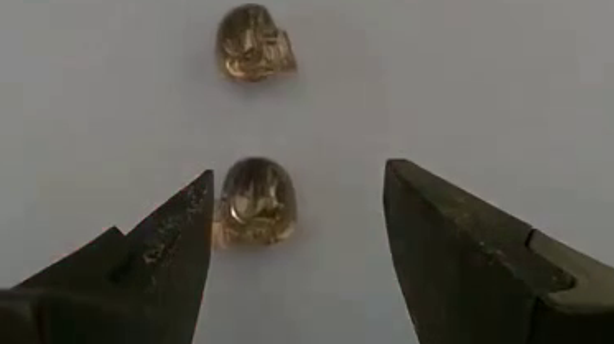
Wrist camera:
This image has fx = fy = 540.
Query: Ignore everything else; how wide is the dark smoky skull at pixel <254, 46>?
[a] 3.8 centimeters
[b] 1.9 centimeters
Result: [b]
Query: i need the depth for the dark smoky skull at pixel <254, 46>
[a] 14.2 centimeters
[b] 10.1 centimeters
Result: [a]
